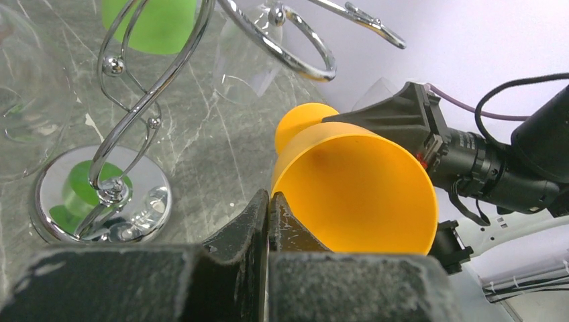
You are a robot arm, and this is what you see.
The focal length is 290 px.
Quick one: pixel column 133, row 103 nearer the lens than pixel column 262, row 139?
A) Yes B) No
Answer: A
From where the camera is, is pixel column 129, row 121 the more distant one compared to pixel column 26, row 152?
A) No B) Yes
Answer: A
What's the depth of pixel column 261, row 186 in this frame?
A) 0.507 meters B) 0.279 meters
Answer: A
So how far away from us is pixel column 56, row 236 in this picture?
A) 0.625 meters B) 0.423 meters C) 0.923 meters D) 0.287 meters
Answer: D
So is pixel column 76, row 207 further from the camera than 0.2 meters, would you say?
A) Yes B) No
Answer: A
